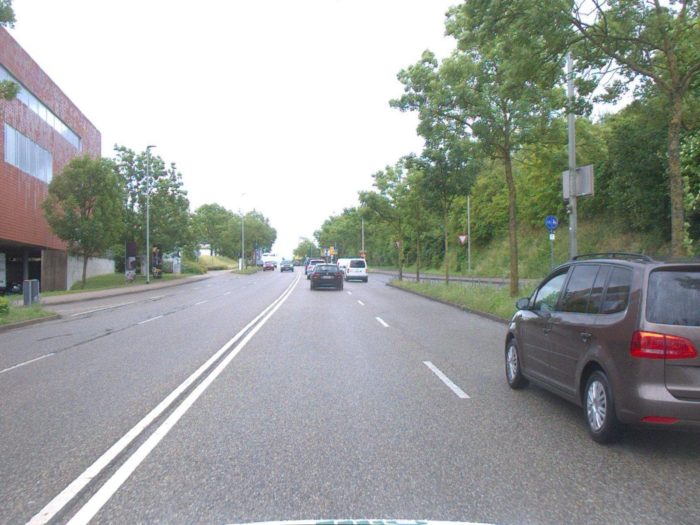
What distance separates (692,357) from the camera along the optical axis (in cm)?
502

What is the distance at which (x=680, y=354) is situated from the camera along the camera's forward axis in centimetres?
519

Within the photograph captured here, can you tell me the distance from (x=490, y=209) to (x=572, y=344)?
50.1 metres

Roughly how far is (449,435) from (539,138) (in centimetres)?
1644

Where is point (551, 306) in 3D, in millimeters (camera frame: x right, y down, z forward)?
(2208, 453, 7783)

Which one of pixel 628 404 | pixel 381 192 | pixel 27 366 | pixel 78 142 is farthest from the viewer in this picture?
pixel 78 142

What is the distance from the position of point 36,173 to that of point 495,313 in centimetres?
4575

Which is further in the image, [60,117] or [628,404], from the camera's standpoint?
[60,117]

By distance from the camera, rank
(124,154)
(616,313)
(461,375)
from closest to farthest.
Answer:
(616,313) < (461,375) < (124,154)

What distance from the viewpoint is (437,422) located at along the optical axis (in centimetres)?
689

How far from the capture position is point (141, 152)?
195 ft

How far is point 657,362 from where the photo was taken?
212 inches

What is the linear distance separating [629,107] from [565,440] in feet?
34.1

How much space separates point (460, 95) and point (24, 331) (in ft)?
42.6

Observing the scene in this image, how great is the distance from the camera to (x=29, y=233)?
5262 cm

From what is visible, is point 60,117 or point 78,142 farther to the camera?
point 78,142

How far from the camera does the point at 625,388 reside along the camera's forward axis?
5.93m

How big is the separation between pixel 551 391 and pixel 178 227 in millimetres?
53940

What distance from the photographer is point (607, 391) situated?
6.26m

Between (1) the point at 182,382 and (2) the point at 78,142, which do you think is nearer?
(1) the point at 182,382

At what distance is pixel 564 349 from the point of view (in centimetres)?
727

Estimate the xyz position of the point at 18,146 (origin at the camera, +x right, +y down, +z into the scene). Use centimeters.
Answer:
(-2393, -797, 5049)

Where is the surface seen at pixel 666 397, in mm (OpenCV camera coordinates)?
(2328, 943, 5251)
